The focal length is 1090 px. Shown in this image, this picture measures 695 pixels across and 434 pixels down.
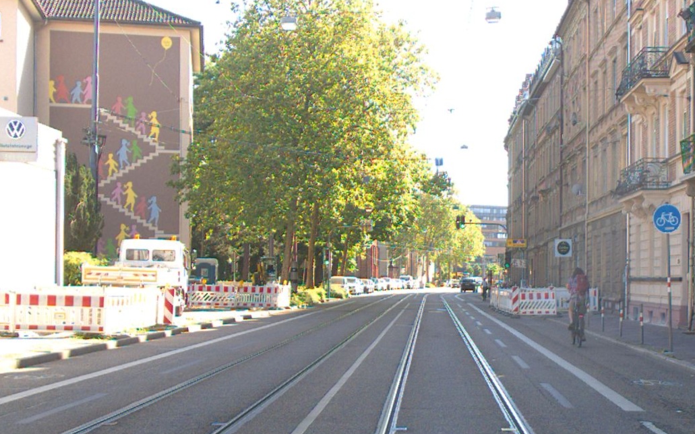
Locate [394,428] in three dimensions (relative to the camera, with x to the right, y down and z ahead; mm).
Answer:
(495, 2163, 11627)

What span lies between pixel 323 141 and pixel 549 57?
24.9m

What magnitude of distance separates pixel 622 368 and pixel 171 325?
1697 centimetres

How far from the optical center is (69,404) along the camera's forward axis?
43.9 ft

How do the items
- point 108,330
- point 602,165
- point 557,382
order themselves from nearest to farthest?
point 557,382, point 108,330, point 602,165

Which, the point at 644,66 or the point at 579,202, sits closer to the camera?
the point at 644,66

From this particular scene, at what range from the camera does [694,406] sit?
1348 centimetres

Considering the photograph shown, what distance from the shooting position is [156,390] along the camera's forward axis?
14.9m

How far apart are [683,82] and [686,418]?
72.2ft

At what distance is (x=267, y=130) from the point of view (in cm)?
5119

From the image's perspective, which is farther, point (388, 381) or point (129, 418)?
point (388, 381)

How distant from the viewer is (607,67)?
46976 millimetres

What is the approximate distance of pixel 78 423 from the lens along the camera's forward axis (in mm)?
11756

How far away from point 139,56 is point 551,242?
2778cm

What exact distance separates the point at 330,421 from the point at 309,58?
46256mm

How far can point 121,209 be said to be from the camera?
58.2m

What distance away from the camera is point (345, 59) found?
54.8m

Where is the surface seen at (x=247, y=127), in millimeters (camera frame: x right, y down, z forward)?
(-4650, -3981, 51818)

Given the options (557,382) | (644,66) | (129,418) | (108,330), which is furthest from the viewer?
(644,66)

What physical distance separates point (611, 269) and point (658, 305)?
33.8 feet

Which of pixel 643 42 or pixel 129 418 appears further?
pixel 643 42

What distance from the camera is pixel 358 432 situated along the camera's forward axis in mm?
10900

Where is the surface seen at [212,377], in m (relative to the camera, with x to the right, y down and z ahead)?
(-2.07, 2.36, 17.01)
